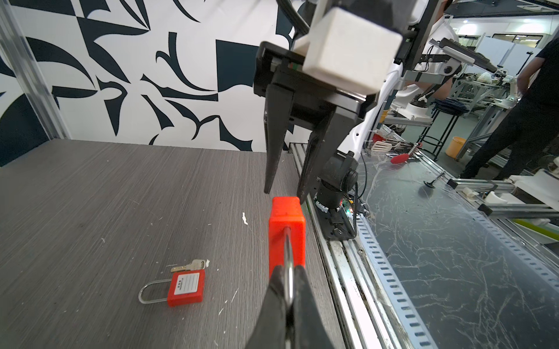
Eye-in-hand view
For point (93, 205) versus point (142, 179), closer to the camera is point (93, 205).
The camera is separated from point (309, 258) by 37.6 centimeters.
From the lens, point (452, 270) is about 39.6 centimeters away.
